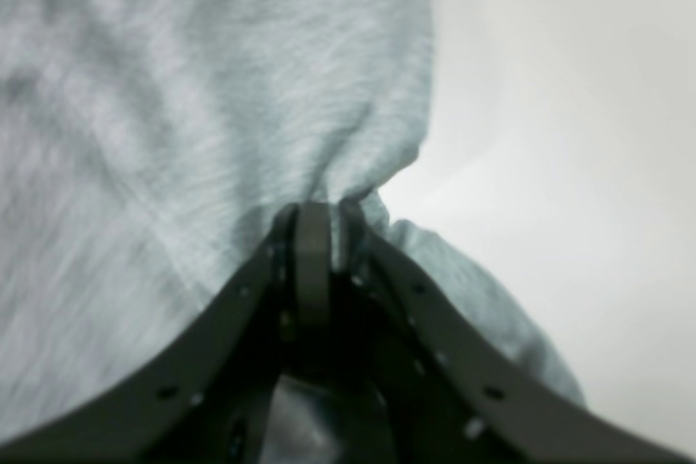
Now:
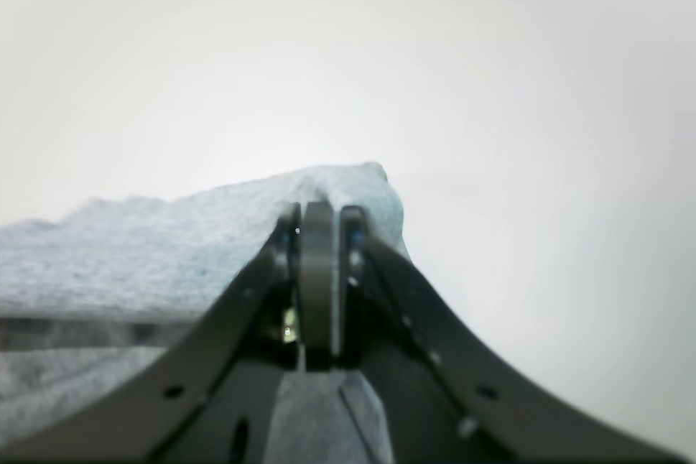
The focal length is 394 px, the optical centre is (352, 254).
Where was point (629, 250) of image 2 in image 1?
out of view
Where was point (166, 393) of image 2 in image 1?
on the gripper
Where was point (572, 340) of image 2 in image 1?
out of view
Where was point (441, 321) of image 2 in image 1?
on the gripper
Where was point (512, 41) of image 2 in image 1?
out of view
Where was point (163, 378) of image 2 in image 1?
on the gripper
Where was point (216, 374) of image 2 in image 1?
on the gripper
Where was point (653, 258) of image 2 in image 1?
out of view
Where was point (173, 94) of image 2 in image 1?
out of view
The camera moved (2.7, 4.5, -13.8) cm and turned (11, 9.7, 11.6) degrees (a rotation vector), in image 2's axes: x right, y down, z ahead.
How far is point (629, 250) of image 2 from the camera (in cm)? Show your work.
Same point in image 1: out of view, so can't triangulate
Depth by eye ≈ 26.7 cm
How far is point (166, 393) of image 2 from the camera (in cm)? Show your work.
Same point in image 1: it moves with the camera, so can't triangulate
Depth by eye ≈ 5.8 cm
